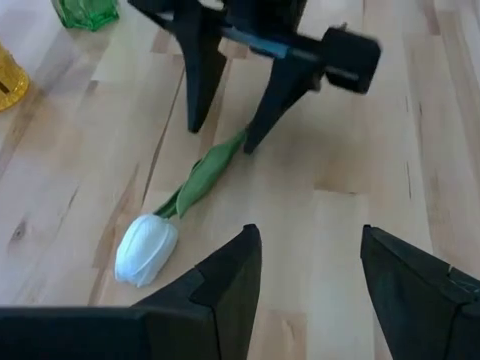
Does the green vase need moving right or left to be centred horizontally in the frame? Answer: right
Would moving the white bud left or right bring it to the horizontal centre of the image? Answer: right
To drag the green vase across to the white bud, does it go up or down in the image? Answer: down
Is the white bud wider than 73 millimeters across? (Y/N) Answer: N
